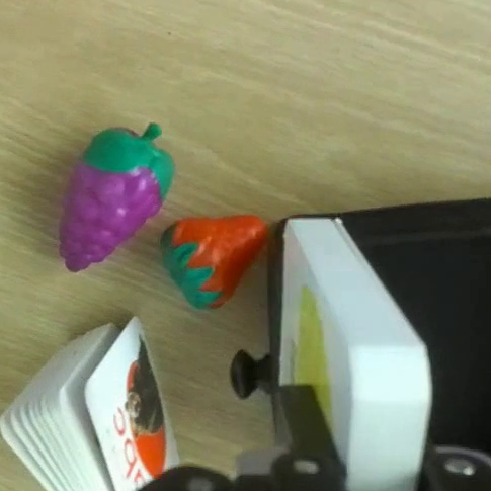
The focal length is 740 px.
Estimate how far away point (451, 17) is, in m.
0.329
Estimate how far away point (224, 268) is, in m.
0.342
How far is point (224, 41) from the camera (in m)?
0.343
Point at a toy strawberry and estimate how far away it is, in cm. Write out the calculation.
Position in the image: (218, 254)
Endpoints: (164, 265), (256, 260)
Size in the image = sqrt((256 - 164)^2 + (265 - 260)^2) = 92 px
Physical size ≈ 4.4 cm
Distance from the camera = focal length * physical size / size in the image = 740 * 4.4 / 92 = 35.4 cm
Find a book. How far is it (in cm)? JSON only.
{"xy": [363, 314], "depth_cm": 14.8}
